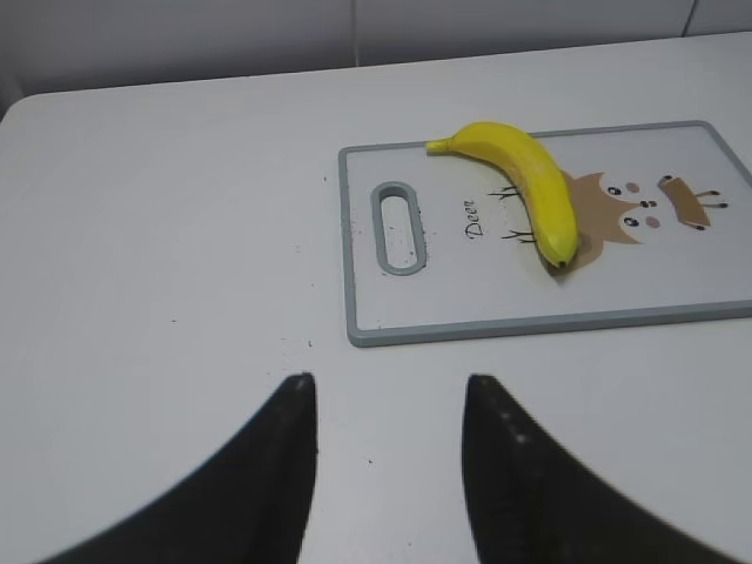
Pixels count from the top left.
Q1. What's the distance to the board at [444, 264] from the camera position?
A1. 17.8 inches

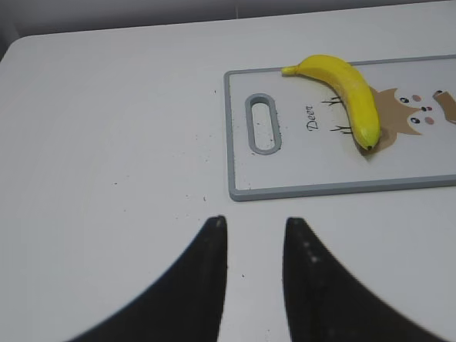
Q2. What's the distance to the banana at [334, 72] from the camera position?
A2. 19.7 inches

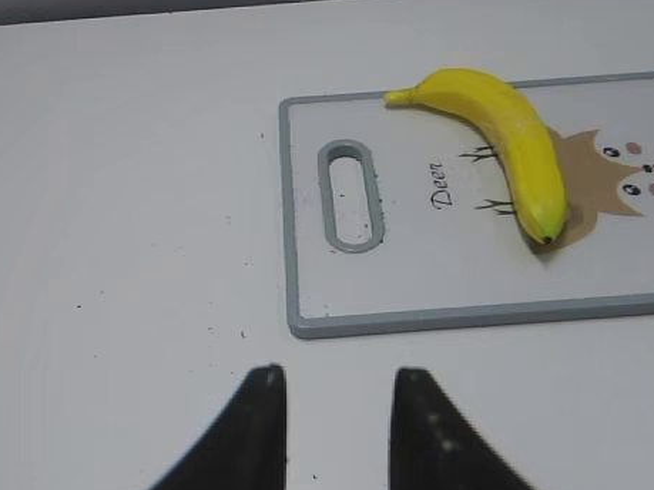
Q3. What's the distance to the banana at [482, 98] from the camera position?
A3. 19.8 inches

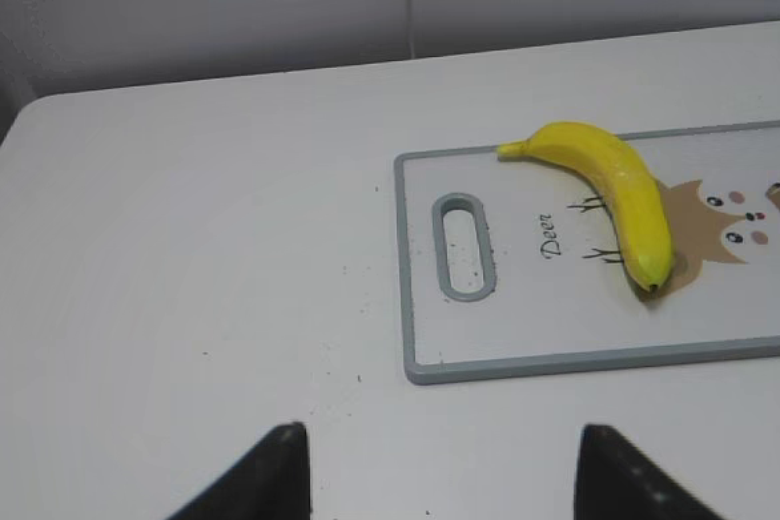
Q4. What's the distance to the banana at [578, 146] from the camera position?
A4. 19.4 inches

